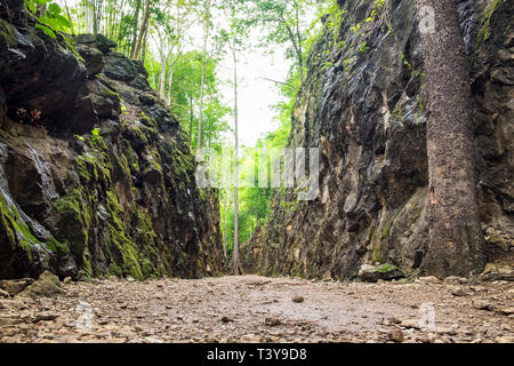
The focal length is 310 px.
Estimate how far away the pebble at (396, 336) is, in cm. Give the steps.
Endpoints: (387, 335), (403, 335)
Real size ≈ 10.4 cm
Apparent size = 403 − 387 = 16 px
Depth = focal length × real size ÷ apparent size = 310 × 10.4 ÷ 16 = 201.5 cm
